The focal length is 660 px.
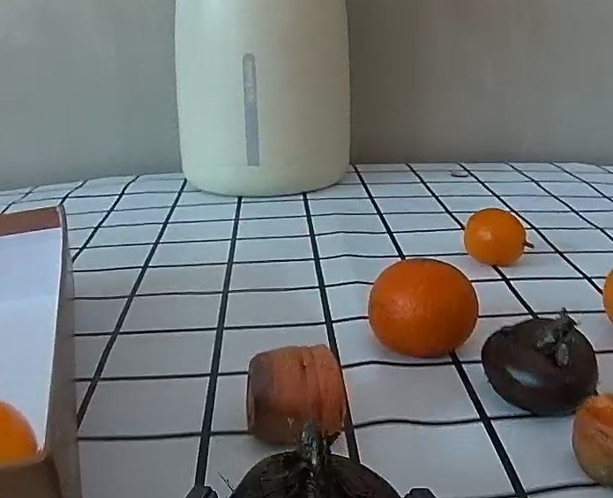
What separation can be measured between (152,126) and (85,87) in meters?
0.072

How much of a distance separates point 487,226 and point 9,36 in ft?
1.496

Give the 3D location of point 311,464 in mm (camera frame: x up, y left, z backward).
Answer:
(-46, -1, -137)

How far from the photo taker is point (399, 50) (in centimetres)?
56.5

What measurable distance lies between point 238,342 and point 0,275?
0.420 feet

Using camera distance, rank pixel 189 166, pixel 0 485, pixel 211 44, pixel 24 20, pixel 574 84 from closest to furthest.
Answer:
1. pixel 0 485
2. pixel 211 44
3. pixel 189 166
4. pixel 24 20
5. pixel 574 84

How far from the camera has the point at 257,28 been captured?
43.8 cm

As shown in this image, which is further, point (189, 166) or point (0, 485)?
point (189, 166)

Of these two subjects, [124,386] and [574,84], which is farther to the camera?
[574,84]

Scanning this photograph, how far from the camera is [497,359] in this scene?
0.220 meters

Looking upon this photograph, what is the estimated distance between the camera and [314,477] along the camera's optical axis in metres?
0.135

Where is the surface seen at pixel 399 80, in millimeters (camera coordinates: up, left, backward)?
(152, -81, -573)

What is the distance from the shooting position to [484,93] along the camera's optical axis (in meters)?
0.580

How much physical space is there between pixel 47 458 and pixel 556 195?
0.445 m

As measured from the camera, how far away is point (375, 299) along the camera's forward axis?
9.88 inches

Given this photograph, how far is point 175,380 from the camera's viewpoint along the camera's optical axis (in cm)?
24.2

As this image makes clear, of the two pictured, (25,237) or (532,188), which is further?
(532,188)

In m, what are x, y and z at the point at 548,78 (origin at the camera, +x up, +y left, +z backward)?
(0.166, -0.224, -0.577)

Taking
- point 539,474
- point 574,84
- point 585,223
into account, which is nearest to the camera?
point 539,474

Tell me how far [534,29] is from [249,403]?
0.500m

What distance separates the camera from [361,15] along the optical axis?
55.3 centimetres

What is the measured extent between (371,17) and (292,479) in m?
0.493

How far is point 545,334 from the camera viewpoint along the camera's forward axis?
216mm
